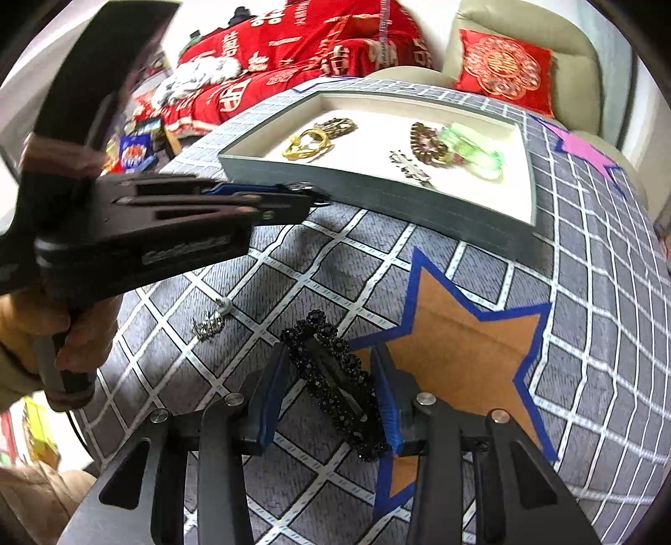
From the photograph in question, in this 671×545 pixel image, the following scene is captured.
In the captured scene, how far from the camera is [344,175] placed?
0.565ft

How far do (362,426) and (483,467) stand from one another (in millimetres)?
62

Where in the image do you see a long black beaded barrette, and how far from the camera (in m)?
[335, 377], 0.117 m

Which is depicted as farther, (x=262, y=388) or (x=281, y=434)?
(x=281, y=434)

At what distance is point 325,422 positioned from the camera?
0.12m

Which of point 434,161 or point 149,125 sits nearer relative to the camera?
point 434,161

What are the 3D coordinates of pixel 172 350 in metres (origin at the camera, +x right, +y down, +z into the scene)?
(-0.110, 0.045, 0.154)

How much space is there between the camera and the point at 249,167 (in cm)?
21.8

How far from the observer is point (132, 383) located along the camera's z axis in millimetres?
143

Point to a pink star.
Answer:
(587, 146)

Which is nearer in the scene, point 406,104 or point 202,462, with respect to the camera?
point 202,462

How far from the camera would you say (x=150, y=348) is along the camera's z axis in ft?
0.52

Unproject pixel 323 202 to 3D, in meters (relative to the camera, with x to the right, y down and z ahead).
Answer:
(-0.003, -0.056, 0.166)

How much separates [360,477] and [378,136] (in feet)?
1.00

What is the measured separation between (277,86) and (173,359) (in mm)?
1322

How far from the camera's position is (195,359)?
0.15 m

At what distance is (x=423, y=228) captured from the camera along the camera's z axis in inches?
6.89

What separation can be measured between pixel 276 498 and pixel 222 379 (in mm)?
77

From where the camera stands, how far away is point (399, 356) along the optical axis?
0.13 m
